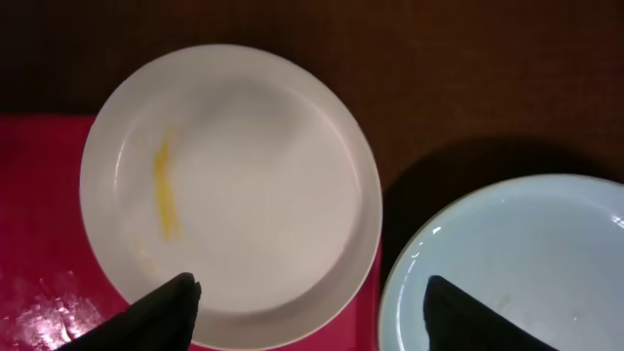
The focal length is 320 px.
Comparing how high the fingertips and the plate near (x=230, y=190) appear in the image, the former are lower.
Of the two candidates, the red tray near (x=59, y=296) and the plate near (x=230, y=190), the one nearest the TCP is the plate.
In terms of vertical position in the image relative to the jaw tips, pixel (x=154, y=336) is further down.
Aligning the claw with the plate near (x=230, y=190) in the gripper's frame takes 5.5 cm left and 3.0 cm down.
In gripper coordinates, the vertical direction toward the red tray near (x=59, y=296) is down.
